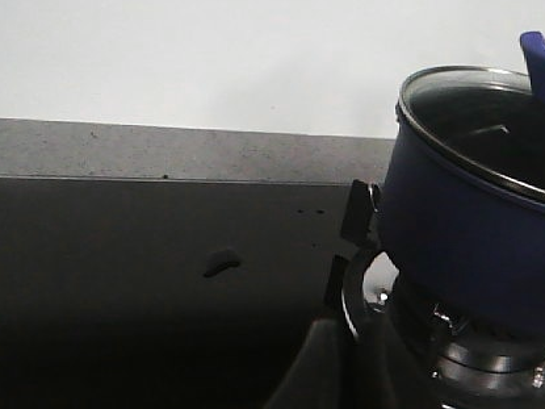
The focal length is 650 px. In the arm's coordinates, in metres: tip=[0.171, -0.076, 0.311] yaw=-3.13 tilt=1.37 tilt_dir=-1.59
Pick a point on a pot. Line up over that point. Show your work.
Pot: at (511, 236)
Spot straight below the gripper: below the picture
Error right in the picture ≈ 0.091 m
Error up in the picture ≈ 0.164 m
Picture right, in the arm's axes = (cos(yaw), sin(yaw)) = (cos(-3.13), sin(-3.13)) = (-1.000, -0.012)
Picture up, in the arm's axes = (-sin(yaw), cos(yaw)) = (0.012, -1.000)
Move = error right × picture right + error up × picture up = 0.091 × (-1.000, -0.012) + 0.164 × (0.012, -1.000) = (-0.089, -0.165) m
Target = tip + move = (0.171, -0.076) + (-0.089, -0.165) = (0.082, -0.241) m
Distance to move = √((-0.089)² + (-0.165)²) = 0.187 m
Already lined up (within 0.02 m)? 0.187 ≥ 0.02, so no
